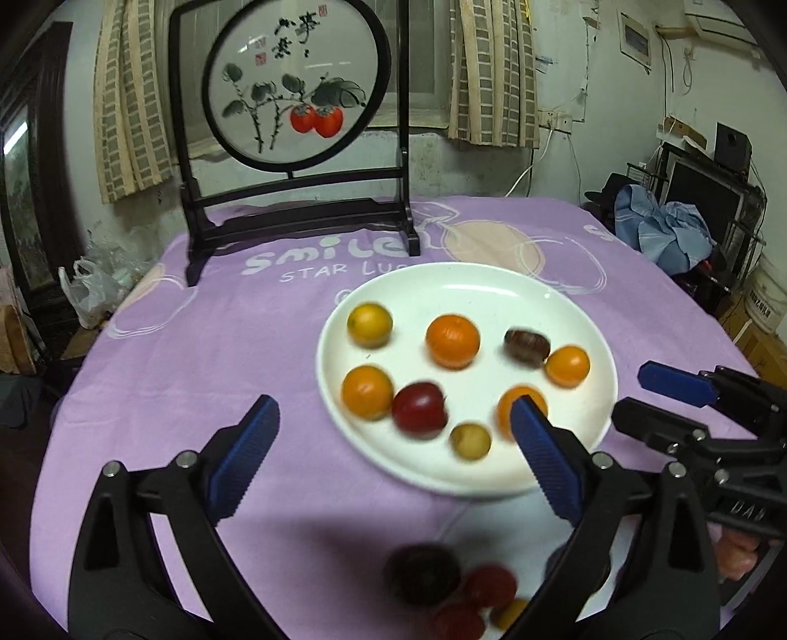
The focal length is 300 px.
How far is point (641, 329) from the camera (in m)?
0.274
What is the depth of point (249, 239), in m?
0.439
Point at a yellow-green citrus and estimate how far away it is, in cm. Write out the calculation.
Position in the image: (370, 324)
Edges: (369, 302), (369, 348)
Apparent size = 348 - 302 = 46 px
Real size ≈ 3.9 cm
Distance from the camera = focal length · real size / apparent size = 300 · 3.9 / 46 = 25.4 cm
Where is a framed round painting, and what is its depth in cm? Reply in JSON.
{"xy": [295, 84], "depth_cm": 30.1}
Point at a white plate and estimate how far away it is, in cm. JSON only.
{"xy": [468, 281], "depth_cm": 32.7}
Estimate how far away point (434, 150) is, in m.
0.955
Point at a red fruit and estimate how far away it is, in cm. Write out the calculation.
Position in the image: (419, 410)
Edges: (391, 416), (445, 406)
Apparent size = √((445 - 391)² + (416 - 406)²) = 55 px
Real size ≈ 3.5 cm
Distance from the camera = focal length · real size / apparent size = 300 · 3.5 / 55 = 19.1 cm
